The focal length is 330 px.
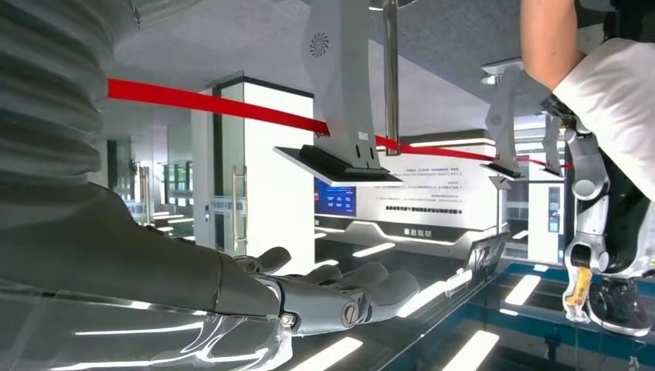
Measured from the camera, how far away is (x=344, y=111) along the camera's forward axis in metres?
1.246

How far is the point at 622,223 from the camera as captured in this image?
4.632 ft

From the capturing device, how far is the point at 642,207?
1.393 metres

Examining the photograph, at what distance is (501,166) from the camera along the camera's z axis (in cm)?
297.4
